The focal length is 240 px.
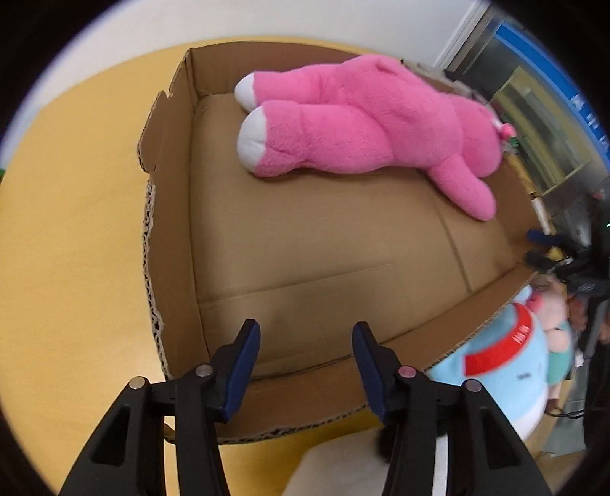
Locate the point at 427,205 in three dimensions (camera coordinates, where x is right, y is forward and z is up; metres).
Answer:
(0.136, 0.229, 0.065)

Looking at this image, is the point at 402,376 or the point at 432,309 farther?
the point at 432,309

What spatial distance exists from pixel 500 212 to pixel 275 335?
1.097 ft

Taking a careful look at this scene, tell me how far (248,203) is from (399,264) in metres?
0.148

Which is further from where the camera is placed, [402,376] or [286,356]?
[286,356]

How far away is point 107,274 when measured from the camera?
6.16 inches

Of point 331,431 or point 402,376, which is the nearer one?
point 402,376

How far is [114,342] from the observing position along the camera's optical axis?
14.1cm

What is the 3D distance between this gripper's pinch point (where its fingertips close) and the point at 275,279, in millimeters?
58

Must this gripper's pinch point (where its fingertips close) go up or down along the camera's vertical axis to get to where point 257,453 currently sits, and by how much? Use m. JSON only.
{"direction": "down", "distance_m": 0.120}

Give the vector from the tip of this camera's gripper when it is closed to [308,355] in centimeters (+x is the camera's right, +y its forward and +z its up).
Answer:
(0.3, 3.3, -3.2)

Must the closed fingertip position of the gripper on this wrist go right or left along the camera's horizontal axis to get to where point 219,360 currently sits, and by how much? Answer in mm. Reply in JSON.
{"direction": "left", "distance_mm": 35}

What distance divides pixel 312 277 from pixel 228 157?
5.37 inches

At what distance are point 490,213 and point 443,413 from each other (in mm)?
267

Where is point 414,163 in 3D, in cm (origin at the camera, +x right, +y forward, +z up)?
(11.0, 20.1, 10.1)

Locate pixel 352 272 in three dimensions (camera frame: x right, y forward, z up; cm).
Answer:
(4.1, 19.6, -0.7)

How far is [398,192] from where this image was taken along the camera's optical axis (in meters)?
0.226

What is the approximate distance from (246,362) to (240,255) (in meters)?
0.101

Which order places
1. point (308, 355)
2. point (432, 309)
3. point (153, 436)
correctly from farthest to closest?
point (432, 309), point (308, 355), point (153, 436)

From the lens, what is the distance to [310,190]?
207 mm

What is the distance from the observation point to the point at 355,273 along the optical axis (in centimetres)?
19.6

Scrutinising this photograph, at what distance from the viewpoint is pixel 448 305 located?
0.201 m

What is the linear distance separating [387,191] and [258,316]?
17.5 cm

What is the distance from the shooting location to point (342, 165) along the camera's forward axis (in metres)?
0.182

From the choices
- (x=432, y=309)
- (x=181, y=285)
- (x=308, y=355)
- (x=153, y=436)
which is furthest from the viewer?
(x=432, y=309)

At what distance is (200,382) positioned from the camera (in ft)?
0.230

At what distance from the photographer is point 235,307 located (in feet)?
0.542
